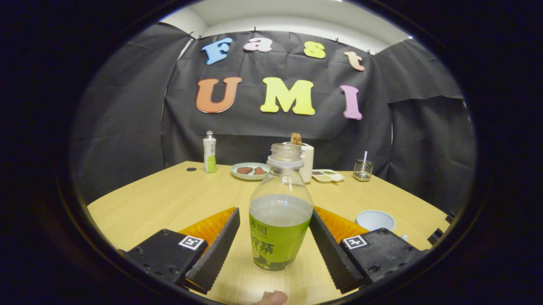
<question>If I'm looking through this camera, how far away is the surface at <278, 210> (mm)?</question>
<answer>101 mm.</answer>
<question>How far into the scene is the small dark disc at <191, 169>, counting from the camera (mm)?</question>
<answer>586 mm.</answer>
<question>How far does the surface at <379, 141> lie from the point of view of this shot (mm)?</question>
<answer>835 mm.</answer>
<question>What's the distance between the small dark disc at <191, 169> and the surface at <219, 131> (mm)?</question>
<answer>313 mm.</answer>
